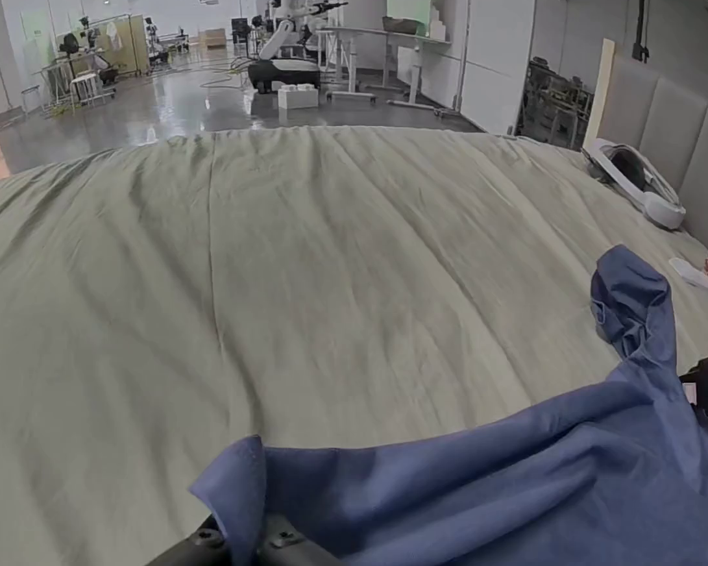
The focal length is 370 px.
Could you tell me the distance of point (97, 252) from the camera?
0.32m

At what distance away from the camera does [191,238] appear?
0.35 metres

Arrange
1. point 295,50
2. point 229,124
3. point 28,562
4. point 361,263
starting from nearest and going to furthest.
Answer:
1. point 28,562
2. point 361,263
3. point 229,124
4. point 295,50

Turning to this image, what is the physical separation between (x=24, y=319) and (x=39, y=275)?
0.07m

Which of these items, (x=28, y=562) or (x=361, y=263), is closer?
(x=28, y=562)

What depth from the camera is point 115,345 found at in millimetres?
229

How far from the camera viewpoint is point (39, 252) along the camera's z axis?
0.32 meters

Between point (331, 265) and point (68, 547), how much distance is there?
297 mm

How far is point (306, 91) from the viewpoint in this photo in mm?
2978

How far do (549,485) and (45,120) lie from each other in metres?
5.73

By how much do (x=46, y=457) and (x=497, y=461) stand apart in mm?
271

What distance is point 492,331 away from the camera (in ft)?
0.99

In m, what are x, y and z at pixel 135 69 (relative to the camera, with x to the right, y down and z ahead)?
(-3.250, -3.810, 4.848)

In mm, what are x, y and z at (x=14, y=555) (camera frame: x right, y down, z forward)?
(-174, 143, 97)

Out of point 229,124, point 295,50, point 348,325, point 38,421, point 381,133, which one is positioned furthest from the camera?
point 295,50

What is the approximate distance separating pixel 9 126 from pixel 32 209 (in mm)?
5919

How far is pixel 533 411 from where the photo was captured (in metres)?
0.21

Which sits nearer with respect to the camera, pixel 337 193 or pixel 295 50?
pixel 337 193

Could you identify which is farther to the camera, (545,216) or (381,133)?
(381,133)

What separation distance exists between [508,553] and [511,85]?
2.97m

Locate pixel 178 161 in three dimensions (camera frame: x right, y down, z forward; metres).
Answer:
(-0.267, -0.209, 0.536)

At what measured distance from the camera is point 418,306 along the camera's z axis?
12.20 inches

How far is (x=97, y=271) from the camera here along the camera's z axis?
0.969 feet
